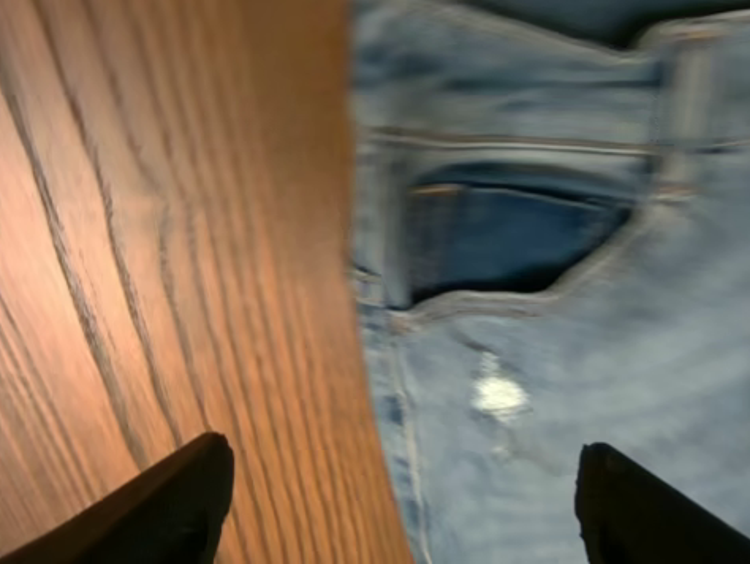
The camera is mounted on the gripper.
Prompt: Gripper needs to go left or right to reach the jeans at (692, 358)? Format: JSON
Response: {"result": "right"}

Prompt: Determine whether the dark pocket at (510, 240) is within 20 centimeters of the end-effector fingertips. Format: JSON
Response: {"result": true}

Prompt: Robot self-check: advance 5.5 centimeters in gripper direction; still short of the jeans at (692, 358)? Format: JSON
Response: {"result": true}

